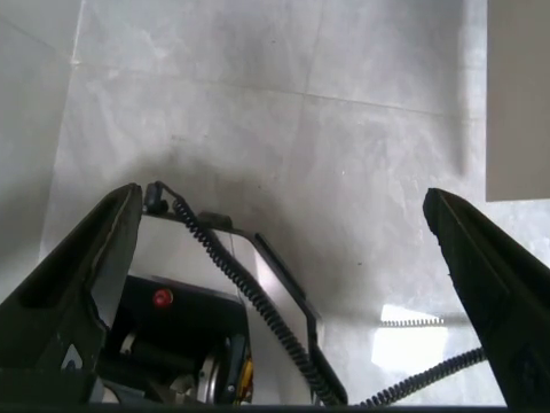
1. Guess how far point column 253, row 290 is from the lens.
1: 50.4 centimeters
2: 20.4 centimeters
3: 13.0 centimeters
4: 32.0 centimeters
1
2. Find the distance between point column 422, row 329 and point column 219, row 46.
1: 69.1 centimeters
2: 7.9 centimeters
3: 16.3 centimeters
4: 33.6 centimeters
1
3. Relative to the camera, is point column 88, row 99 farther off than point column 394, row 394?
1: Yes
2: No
1
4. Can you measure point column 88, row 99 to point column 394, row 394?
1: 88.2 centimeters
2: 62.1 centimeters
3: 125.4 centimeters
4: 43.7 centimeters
1
